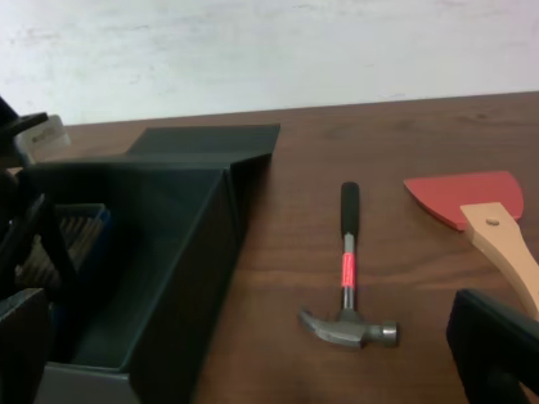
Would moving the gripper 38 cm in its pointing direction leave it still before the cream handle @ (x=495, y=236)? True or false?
false
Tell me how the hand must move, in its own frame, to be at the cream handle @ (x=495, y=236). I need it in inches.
7.4 in to the right, 4.1 in down, 7.7 in forward
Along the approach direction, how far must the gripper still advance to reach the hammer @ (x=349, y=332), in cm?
12.9 cm
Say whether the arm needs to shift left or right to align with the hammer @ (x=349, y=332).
right
